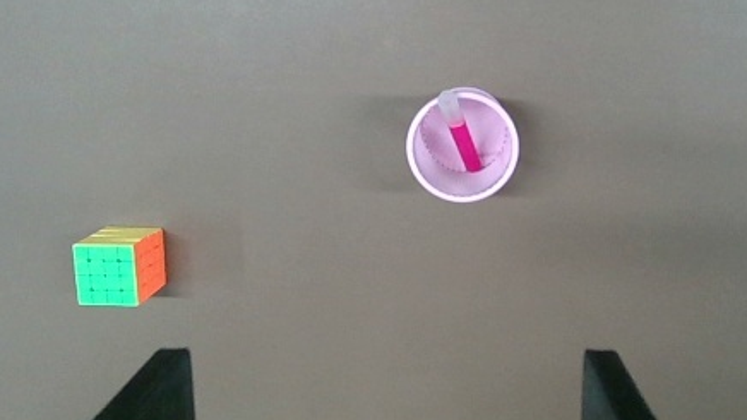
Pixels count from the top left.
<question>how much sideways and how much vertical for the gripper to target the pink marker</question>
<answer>right by 2.5 cm / up by 6.0 cm</answer>
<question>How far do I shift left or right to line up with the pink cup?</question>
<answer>right by 1.4 cm</answer>
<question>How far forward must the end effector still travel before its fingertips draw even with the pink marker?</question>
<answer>36.4 cm</answer>
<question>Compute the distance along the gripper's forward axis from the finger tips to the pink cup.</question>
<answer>42.3 cm</answer>
